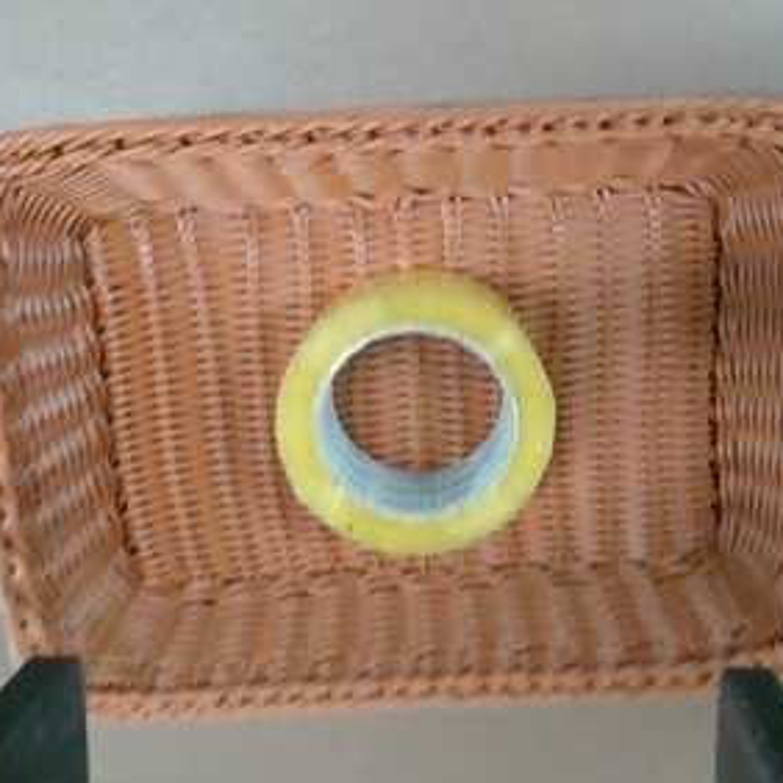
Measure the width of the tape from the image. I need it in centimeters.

11.3 cm.

